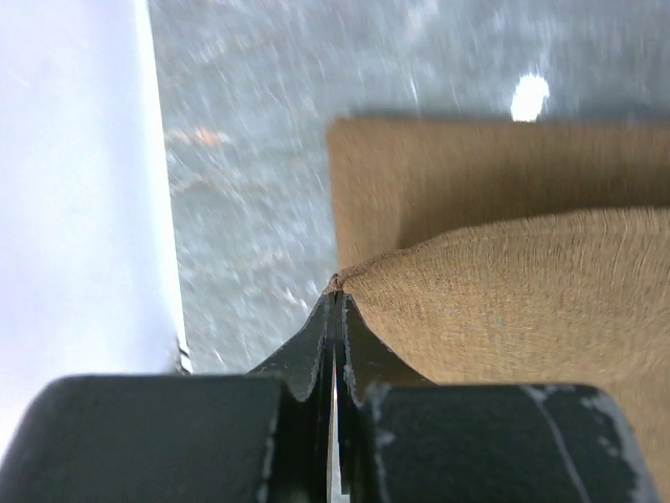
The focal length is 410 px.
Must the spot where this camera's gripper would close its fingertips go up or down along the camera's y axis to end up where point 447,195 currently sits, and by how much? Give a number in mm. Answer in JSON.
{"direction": "up", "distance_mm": 45}

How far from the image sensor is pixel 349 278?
0.167 metres

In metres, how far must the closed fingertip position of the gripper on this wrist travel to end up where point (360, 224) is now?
0.068

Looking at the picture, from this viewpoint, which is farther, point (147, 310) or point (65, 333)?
point (147, 310)

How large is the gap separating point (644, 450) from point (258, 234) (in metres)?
0.245

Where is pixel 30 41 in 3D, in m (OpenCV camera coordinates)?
(-0.214, -0.146, 0.280)

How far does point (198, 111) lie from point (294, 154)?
0.083 metres

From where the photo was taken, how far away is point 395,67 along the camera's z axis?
0.623ft

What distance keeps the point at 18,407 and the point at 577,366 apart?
1.489 ft

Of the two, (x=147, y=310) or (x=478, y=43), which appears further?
(x=147, y=310)

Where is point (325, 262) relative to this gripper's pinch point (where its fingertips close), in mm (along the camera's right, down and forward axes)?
(-8, -13, 113)

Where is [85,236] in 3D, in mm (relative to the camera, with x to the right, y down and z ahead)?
(-230, -15, 365)

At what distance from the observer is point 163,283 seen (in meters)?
0.438

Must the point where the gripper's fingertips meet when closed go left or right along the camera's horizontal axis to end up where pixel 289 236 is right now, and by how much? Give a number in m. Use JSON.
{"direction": "left", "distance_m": 0.032}

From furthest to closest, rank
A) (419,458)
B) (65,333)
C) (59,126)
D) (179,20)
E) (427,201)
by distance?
(65,333), (59,126), (179,20), (427,201), (419,458)

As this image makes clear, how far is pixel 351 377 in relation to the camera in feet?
0.257

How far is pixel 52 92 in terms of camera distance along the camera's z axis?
302 mm

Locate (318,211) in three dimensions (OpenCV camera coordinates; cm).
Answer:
(-1.3, -2.5, 24.9)

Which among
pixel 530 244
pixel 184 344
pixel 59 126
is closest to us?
pixel 530 244

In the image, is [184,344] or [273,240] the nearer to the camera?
[273,240]

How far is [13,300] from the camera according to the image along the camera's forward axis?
33.4 centimetres

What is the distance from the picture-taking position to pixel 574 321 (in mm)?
166

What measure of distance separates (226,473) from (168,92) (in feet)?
0.996

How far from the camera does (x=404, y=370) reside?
3.27 inches

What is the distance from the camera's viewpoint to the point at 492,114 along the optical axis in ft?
0.574

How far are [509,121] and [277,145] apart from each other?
132 millimetres

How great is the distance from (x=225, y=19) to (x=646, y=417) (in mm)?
292
